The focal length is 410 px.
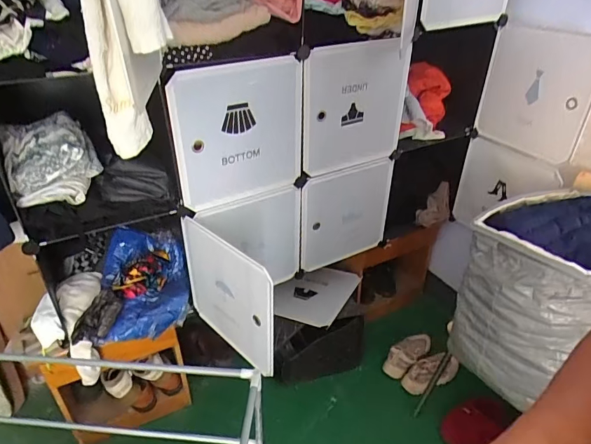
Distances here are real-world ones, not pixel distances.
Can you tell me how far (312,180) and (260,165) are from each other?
179 mm

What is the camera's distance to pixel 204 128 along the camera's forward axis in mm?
995

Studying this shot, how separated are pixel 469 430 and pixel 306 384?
23.12 inches

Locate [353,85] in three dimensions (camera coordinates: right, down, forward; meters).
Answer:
(0.159, -0.380, 1.145)

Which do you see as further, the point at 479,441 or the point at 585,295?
the point at 479,441

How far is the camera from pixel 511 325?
1.01 metres

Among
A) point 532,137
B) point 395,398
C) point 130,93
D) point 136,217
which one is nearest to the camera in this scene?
point 130,93

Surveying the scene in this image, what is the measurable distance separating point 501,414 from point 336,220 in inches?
36.82

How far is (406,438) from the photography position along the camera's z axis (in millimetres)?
1523

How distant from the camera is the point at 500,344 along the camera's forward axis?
1060 millimetres

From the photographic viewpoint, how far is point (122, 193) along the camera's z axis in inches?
40.96

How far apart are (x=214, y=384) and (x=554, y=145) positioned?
1448 millimetres

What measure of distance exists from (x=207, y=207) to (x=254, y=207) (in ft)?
0.51

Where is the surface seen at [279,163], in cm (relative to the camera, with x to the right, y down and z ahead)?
(-4.9, -17.0, 119.2)

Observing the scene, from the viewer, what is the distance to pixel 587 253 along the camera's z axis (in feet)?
3.15

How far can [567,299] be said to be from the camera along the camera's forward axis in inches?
36.75

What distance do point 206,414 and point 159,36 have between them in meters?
1.47

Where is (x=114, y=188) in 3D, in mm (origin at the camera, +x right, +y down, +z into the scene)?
(-475, -88, 1041)

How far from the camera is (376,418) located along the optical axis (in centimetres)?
153.4

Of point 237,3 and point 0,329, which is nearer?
point 237,3

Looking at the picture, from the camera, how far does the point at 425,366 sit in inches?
64.65

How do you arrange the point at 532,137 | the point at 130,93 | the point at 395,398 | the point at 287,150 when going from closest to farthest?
the point at 130,93 < the point at 287,150 < the point at 532,137 < the point at 395,398
